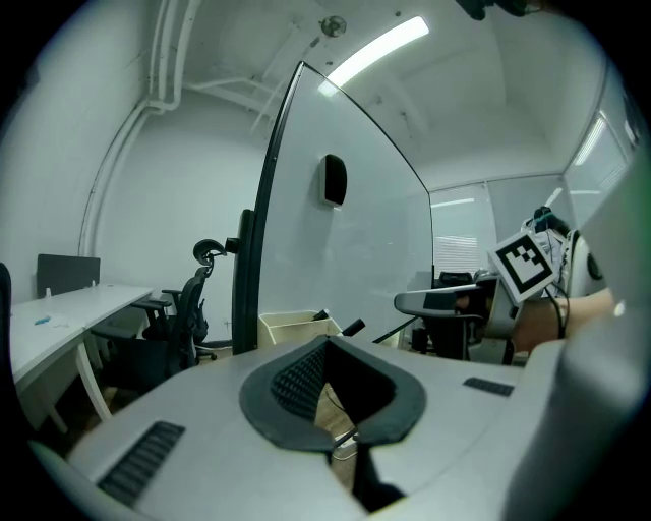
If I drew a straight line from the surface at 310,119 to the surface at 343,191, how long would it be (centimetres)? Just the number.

21.3

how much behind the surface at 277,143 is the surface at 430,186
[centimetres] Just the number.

194.9

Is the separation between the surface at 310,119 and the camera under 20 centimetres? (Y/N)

N

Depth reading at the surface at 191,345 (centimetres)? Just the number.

71.4

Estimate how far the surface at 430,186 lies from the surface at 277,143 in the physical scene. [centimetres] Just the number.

292.2

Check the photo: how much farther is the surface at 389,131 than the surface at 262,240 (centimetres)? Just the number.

193.2

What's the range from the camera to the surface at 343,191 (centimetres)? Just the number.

32.0

